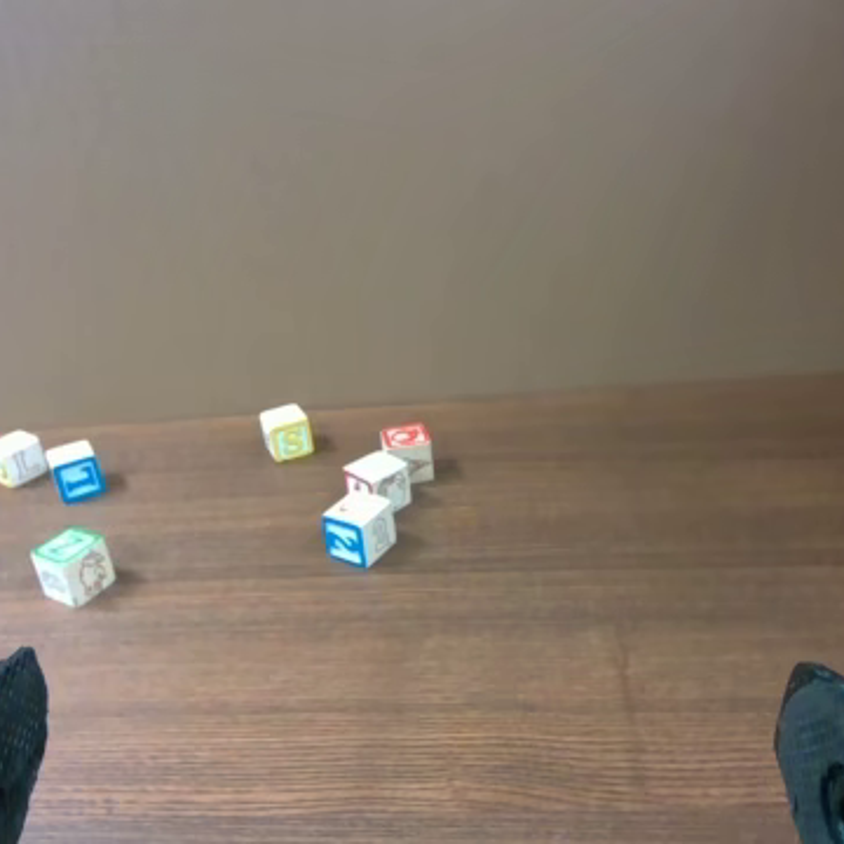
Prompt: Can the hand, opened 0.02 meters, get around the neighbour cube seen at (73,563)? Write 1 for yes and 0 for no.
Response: 0

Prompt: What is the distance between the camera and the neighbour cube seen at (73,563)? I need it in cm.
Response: About 42.2 centimeters.

